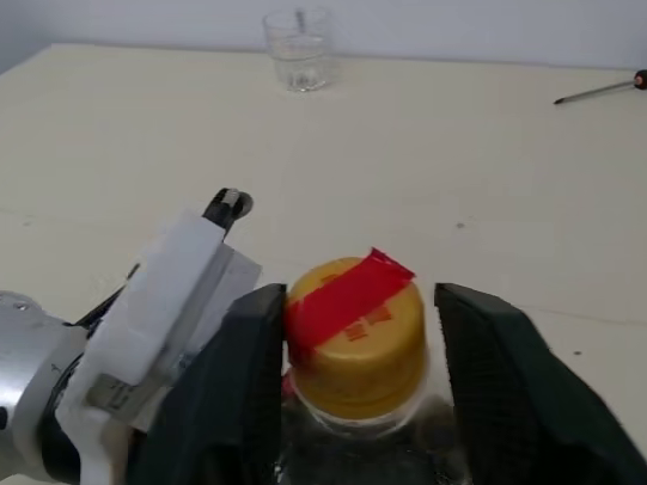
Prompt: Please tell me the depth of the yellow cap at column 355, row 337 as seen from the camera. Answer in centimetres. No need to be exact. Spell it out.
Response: Nine centimetres.

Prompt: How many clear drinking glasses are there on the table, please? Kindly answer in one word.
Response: One

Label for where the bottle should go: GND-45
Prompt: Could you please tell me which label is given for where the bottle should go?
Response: GND-45

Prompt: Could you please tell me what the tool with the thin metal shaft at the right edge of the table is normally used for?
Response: It is normally used for turning screws.

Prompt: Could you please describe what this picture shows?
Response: A dark two-fingered gripper is around a bottle with a gold cap and red tape on top, over a pale table with a clear glass and a screwdriver further back.

